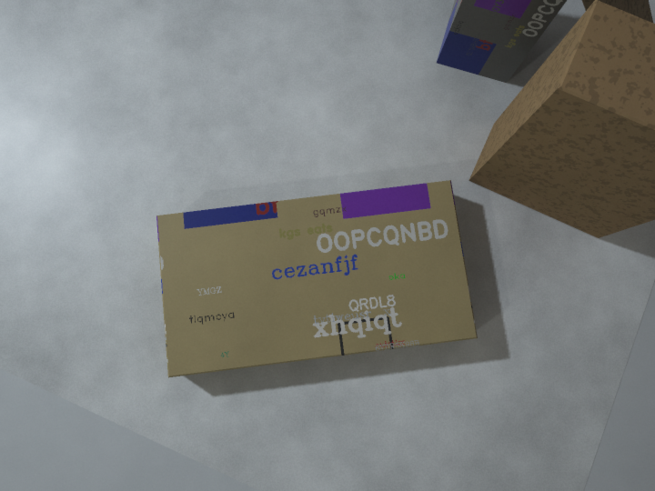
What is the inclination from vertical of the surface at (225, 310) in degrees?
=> 90
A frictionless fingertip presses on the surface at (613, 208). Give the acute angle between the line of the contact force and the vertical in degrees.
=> 90
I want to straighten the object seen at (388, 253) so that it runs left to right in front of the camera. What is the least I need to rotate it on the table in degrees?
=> 7
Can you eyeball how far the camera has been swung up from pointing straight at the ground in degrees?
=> 9
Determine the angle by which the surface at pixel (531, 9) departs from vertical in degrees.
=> 0
